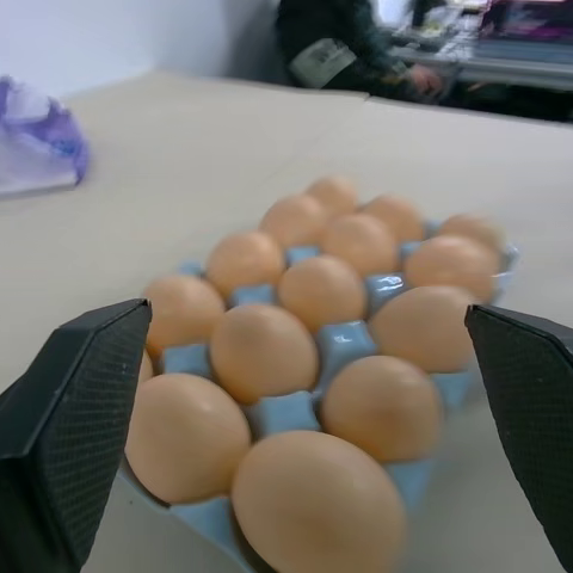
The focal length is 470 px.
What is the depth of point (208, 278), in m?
0.237
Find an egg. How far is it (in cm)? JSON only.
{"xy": [318, 506], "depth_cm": 12.3}
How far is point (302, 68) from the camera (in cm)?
96.5
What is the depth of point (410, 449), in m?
0.152
